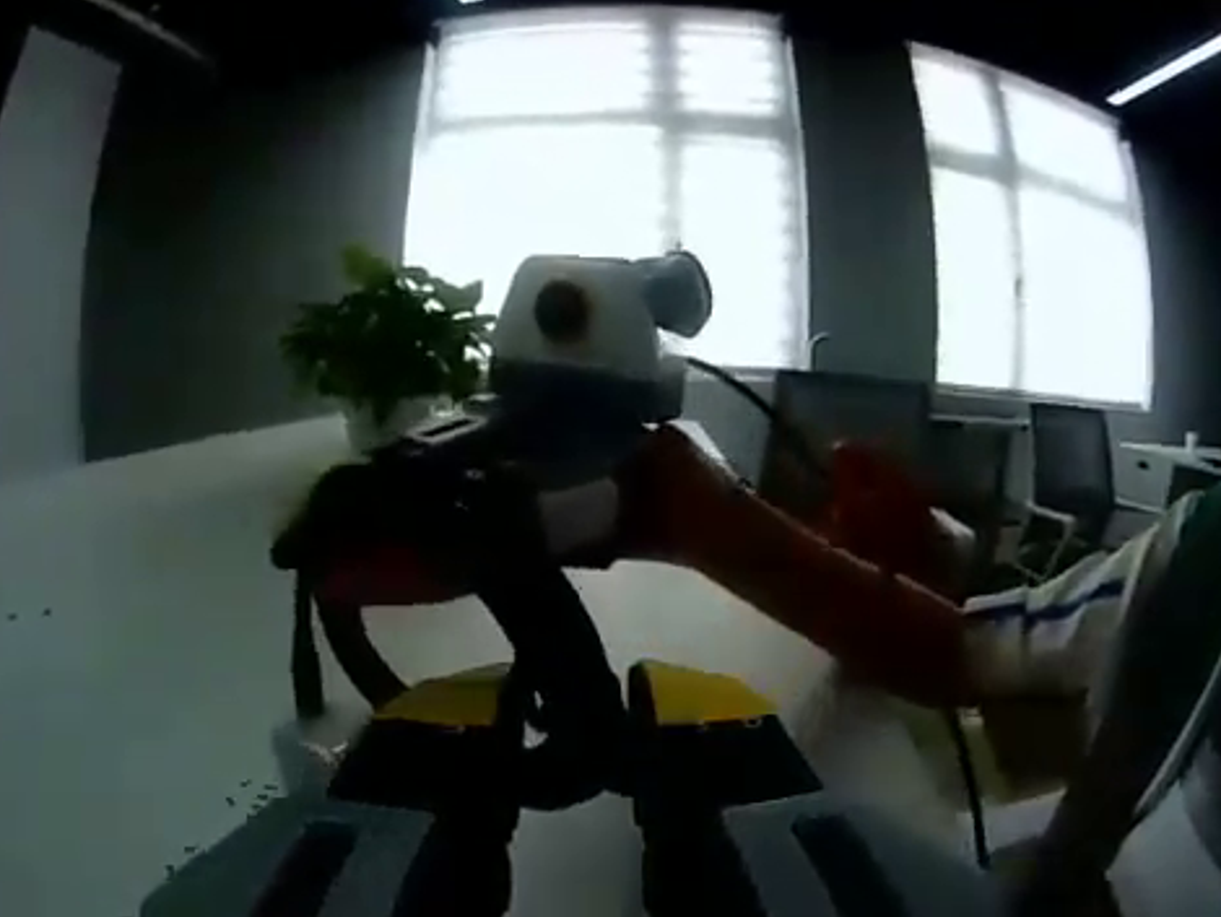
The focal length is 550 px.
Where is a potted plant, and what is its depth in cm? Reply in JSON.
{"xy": [401, 344], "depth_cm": 79.8}
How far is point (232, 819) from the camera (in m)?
0.15
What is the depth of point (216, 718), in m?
0.21
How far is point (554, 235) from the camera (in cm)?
225.5
